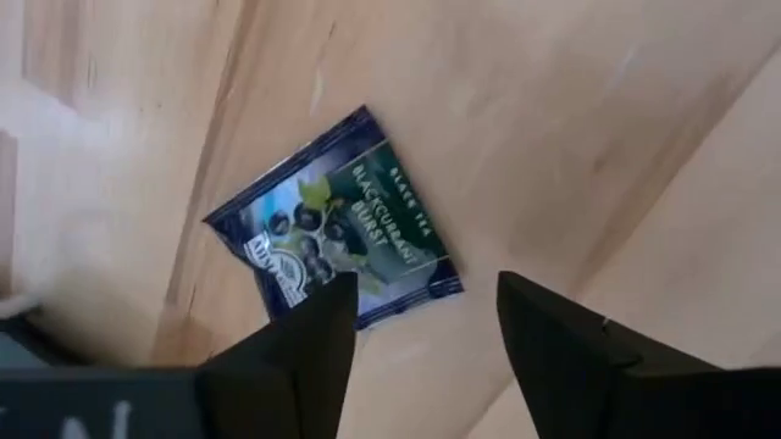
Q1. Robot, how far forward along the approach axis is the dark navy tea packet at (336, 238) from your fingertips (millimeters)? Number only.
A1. 30

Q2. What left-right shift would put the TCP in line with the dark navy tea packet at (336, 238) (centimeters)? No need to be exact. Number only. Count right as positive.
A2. -3

